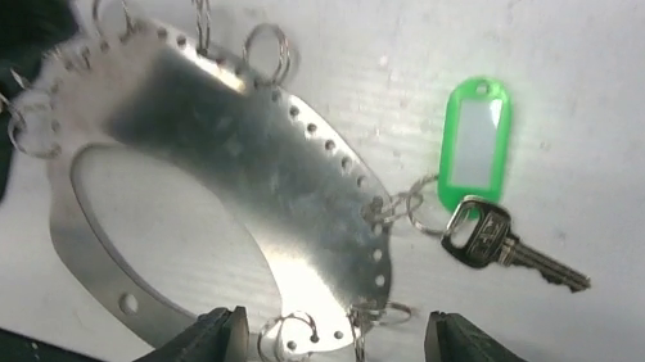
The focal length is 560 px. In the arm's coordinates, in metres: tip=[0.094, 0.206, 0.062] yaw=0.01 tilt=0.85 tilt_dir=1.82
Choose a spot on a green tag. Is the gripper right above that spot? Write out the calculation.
Green tag: at (479, 105)
Where the gripper would land: (380, 292)
Gap right in the picture: about 0.036 m
Gap up in the picture: about 0.067 m
Picture right, in the arm's axes = (cos(yaw), sin(yaw)) = (cos(0.01), sin(0.01)) = (1.000, 0.010)
Picture up, in the arm's axes = (-sin(yaw), cos(yaw)) = (-0.010, 1.000)
Move = gap right * picture right + gap up * picture up = 0.036 * (1.000, 0.010) + 0.067 * (-0.010, 1.000) = (0.035, 0.067) m
New position = tip + move = (0.094, 0.206) + (0.035, 0.067) = (0.129, 0.273) m
Distance to move = sqrt(0.035^2 + 0.067^2) = 0.076 m
Lined up (within 0.02 m)? 0.076 >= 0.02, so no
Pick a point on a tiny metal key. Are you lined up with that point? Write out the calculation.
Tiny metal key: at (495, 247)
Where the gripper would land: (380, 292)
Gap right in the picture: about 0.042 m
Gap up in the picture: about 0.019 m
Picture right, in the arm's axes = (cos(yaw), sin(yaw)) = (cos(0.01), sin(0.01)) = (1.000, 0.010)
Picture up, in the arm's axes = (-sin(yaw), cos(yaw)) = (-0.010, 1.000)
Move = gap right * picture right + gap up * picture up = 0.042 * (1.000, 0.010) + 0.019 * (-0.010, 1.000) = (0.042, 0.019) m
New position = tip + move = (0.094, 0.206) + (0.042, 0.019) = (0.136, 0.225) m
Distance to move = sqrt(0.042^2 + 0.019^2) = 0.046 m
Lined up (within 0.02 m)? 0.046 >= 0.02, so no
